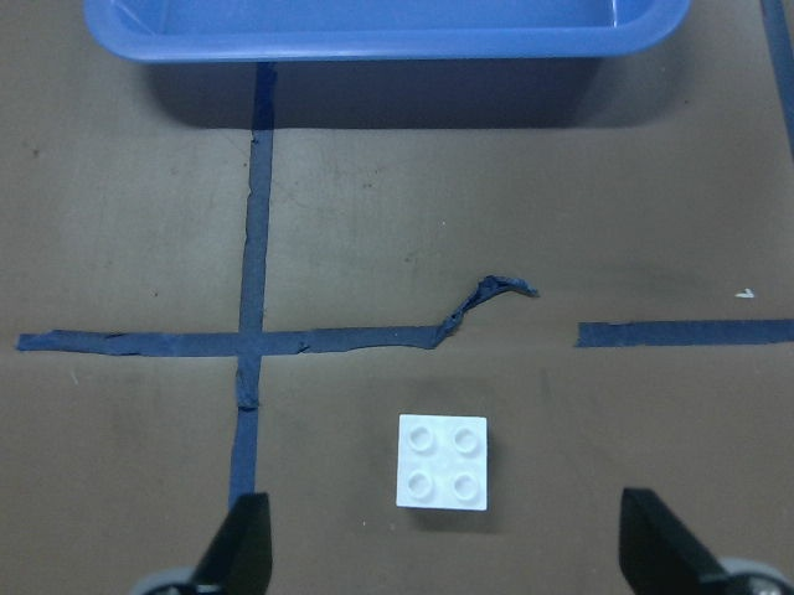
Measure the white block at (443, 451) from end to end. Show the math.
Actual size ≈ 3.1 cm
Opposite edges: (441, 507), (445, 417)
Size in the image = √((445 − 441)² + (507 − 417)²) = 90 px
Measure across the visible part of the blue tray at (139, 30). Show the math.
Actual size ≈ 24.3 cm
Opposite edges: (92, 30), (673, 30)
Size in the image = 673 − 92 = 581 px
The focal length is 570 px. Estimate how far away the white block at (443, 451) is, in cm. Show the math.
Distance from the camera = focal length × actual size ÷ size in the image = 570 × 3.1 ÷ 90 = 19.6 cm
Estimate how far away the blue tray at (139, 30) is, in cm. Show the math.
Distance from the camera = focal length × actual size ÷ size in the image = 570 × 24.3 ÷ 581 = 23.8 cm
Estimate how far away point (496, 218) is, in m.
0.248
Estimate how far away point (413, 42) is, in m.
0.233
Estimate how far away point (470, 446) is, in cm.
20.5
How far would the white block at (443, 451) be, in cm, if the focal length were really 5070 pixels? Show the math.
Distance from the camera = focal length × actual size ÷ size in the image = 5070 × 3.1 ÷ 90 = 174.6 cm
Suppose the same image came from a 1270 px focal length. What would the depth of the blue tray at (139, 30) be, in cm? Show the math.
Distance from the camera = focal length × actual size ÷ size in the image = 1270 × 24.3 ÷ 581 = 53.1 cm
